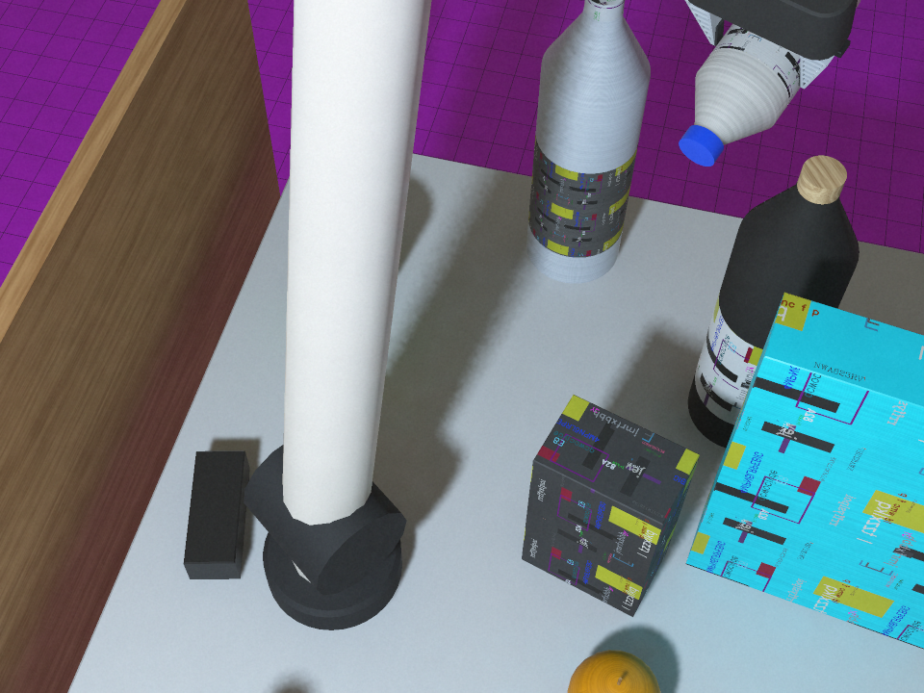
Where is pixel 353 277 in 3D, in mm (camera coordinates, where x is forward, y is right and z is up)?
(706, -60, 38)

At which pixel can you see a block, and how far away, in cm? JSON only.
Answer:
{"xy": [217, 516], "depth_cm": 102.9}

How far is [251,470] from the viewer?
1.089 metres

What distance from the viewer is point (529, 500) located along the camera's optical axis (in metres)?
0.956

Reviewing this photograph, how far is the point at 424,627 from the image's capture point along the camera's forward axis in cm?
101.4

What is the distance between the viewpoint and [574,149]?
1.050 meters

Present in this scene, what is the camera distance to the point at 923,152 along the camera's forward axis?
92.60 inches

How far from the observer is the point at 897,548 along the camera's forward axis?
0.902 metres

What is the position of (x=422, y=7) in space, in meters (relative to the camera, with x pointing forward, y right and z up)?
(0.585, -0.018, 0.155)

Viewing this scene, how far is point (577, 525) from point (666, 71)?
5.511 feet

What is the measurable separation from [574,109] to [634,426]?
265 millimetres

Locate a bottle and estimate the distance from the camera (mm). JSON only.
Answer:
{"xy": [586, 143], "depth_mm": 1041}

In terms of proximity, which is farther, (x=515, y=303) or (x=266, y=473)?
(x=515, y=303)

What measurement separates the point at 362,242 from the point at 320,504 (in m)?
0.266

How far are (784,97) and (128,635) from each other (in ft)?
2.119

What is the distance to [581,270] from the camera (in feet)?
3.885

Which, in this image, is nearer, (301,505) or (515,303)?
(301,505)

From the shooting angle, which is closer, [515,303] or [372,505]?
[372,505]

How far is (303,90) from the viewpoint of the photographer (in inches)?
24.39
